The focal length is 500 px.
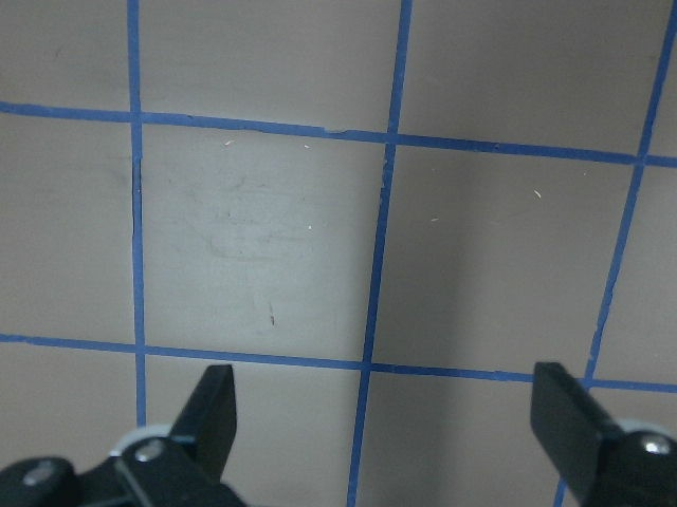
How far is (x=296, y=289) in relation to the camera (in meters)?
0.504

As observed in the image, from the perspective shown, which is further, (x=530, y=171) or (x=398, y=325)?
(x=398, y=325)

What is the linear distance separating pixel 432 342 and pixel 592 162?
0.780 feet

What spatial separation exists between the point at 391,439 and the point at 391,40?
414 mm

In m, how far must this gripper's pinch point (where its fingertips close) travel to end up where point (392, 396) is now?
0.398

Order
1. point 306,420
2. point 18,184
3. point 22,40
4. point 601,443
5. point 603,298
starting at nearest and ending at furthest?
point 601,443
point 22,40
point 18,184
point 603,298
point 306,420

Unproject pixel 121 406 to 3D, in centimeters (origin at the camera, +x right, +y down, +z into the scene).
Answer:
(-24.6, 16.8, 53.8)

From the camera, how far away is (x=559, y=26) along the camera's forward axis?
44.0 cm

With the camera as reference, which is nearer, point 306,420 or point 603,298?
point 603,298

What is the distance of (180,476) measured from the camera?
9.0 centimetres

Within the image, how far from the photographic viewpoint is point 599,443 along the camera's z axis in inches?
4.20

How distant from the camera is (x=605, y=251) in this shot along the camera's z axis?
49.6 centimetres

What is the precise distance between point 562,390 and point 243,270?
1.335 feet

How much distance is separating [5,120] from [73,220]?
10.7 cm

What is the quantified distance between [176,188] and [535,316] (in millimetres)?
384

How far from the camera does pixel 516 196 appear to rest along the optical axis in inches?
18.91

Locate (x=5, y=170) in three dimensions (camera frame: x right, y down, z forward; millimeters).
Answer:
(-326, -78, 471)

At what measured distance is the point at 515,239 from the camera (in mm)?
491

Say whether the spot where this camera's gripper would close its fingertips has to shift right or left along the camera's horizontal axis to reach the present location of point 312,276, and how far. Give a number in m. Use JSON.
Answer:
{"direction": "left", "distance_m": 0.046}

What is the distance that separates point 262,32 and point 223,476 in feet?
1.552

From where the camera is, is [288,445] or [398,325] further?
[288,445]

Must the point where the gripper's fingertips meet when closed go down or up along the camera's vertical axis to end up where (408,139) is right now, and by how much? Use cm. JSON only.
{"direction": "up", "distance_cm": 14.4}

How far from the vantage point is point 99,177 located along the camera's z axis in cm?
47.3

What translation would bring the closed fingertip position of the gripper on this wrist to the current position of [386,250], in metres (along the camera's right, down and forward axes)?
(0.028, -0.040, 0.335)

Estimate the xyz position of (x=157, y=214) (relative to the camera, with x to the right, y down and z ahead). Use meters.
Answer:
(-0.186, -0.036, 0.483)

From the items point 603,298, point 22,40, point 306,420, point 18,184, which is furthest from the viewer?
point 306,420

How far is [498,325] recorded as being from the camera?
0.516 metres
